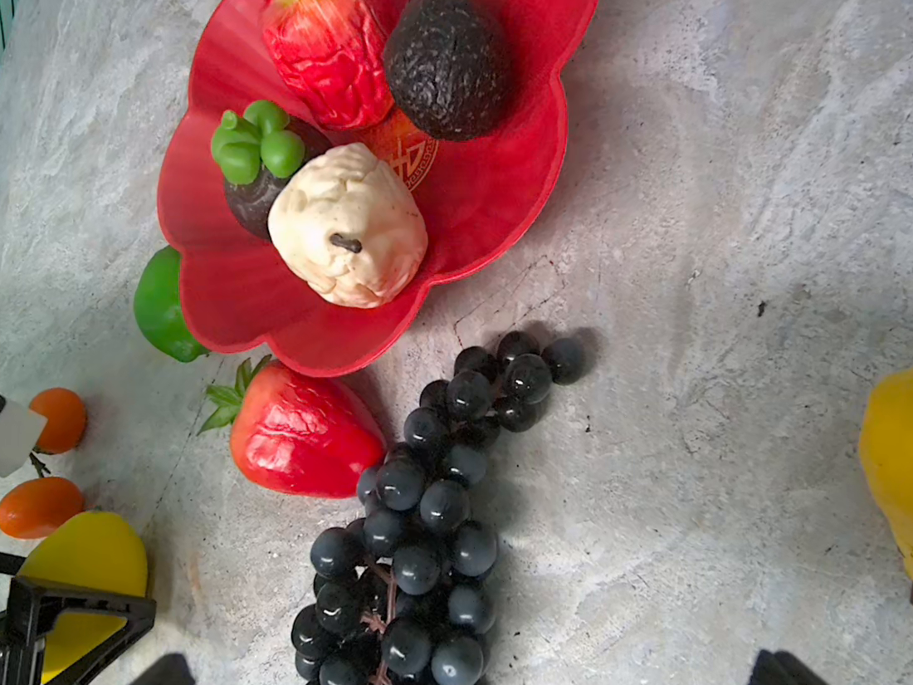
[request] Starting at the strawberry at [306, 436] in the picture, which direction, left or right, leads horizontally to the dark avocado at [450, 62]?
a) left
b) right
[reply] b)
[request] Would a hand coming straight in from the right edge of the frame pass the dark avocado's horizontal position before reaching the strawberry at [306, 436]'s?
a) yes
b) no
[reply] a)
